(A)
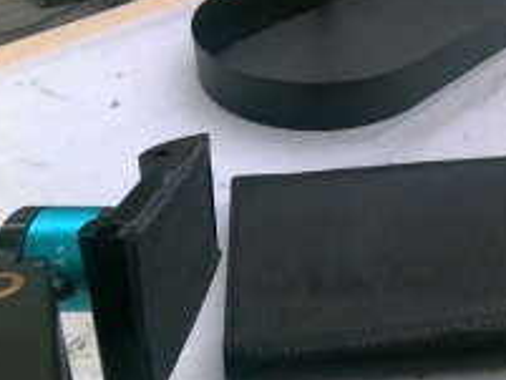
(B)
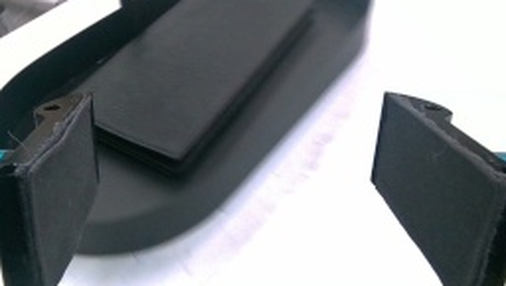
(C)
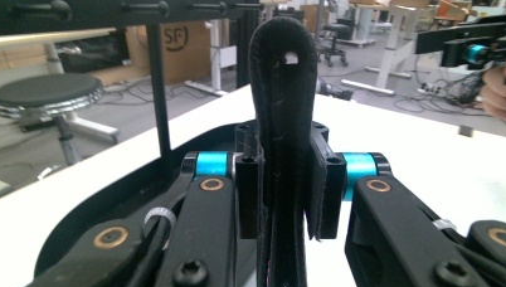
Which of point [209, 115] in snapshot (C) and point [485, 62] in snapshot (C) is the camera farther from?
point [209, 115] in snapshot (C)
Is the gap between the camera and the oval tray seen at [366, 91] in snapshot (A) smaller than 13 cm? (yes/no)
no
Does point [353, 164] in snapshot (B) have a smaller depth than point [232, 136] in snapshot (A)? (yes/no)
yes
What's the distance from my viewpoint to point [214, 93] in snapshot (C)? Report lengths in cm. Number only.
234
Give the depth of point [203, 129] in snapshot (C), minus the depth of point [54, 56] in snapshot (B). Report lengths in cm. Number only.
18
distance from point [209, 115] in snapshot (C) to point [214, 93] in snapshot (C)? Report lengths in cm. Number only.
189
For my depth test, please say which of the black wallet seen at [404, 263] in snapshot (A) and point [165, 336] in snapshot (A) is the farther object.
black wallet seen at [404, 263] in snapshot (A)
